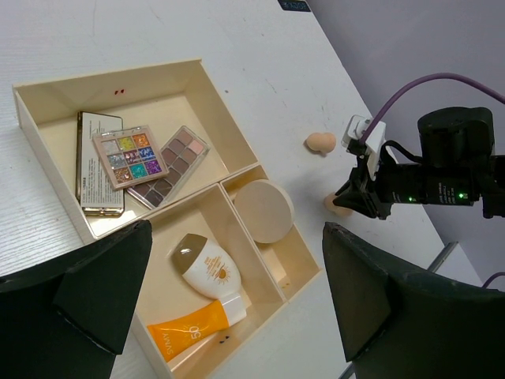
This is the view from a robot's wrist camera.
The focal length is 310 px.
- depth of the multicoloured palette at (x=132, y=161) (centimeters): 37.8
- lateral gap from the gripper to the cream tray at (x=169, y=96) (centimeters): left 11.2
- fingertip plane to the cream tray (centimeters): 31.8
